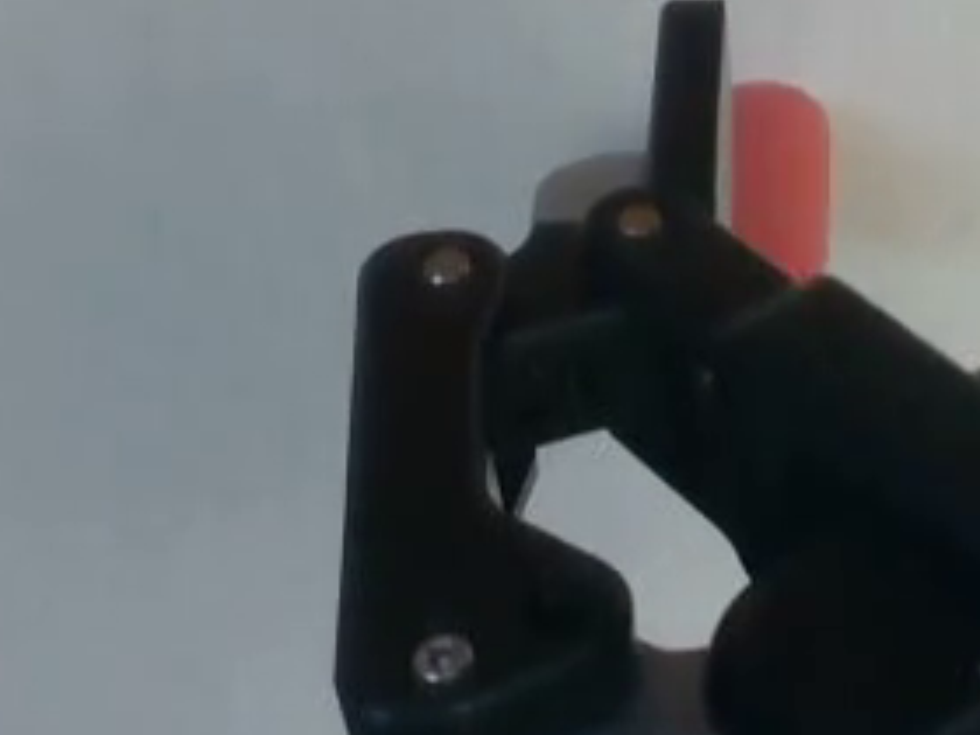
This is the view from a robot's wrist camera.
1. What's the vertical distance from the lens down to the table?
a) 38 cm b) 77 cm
a) 38 cm
